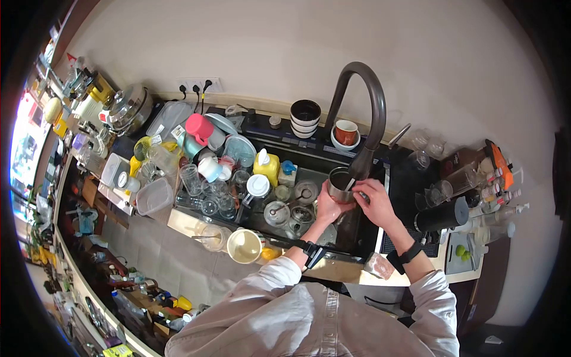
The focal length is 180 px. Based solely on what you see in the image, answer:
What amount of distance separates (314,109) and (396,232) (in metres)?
0.41

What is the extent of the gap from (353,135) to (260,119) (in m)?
0.33

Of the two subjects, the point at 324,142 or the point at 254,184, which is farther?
the point at 324,142

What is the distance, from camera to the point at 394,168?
0.63 metres

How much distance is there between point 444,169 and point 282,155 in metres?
0.71

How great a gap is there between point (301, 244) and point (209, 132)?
0.46m

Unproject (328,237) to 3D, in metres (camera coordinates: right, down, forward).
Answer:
(0.164, 0.266, 0.724)

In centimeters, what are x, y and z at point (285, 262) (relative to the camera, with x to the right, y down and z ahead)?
(-0.9, 19.5, 36.9)

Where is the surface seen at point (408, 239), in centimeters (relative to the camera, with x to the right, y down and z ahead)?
(27.5, 15.2, 33.8)

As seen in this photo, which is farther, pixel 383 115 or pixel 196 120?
pixel 196 120

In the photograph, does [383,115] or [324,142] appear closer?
[383,115]

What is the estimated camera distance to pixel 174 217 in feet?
1.75

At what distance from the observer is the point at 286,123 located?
64.9 cm

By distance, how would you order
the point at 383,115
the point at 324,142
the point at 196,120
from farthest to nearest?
the point at 324,142, the point at 196,120, the point at 383,115

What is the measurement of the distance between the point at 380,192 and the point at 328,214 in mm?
152

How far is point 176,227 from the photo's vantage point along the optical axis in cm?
52.6

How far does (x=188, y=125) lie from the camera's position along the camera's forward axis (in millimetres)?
518

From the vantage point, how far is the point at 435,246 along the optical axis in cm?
49.9

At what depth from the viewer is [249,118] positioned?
627 millimetres

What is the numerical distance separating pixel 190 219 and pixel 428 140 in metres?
0.86

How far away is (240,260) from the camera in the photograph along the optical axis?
1.529ft

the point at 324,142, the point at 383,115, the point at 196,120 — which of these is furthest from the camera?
the point at 324,142

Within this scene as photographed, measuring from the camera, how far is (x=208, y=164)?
509mm
